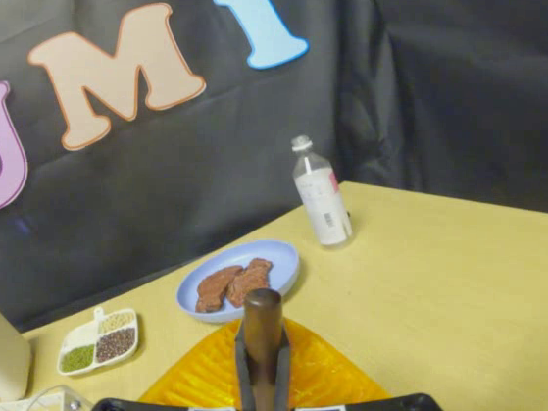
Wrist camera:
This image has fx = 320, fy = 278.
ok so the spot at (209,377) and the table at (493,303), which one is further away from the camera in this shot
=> It's the table.
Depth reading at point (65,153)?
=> Its depth is about 61.9 centimeters.
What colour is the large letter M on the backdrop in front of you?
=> The letter M is a peach or light orange colour.
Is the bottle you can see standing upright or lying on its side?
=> The bottle is standing upright.
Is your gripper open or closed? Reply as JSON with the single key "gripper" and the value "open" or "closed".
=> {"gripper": "closed"}
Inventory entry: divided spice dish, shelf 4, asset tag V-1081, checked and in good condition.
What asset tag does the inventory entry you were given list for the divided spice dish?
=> The asset tag listed is V-1081.
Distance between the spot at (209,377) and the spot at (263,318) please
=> Estimated: 3.1 centimeters.
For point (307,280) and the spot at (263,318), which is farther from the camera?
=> Point (307,280) is farther.
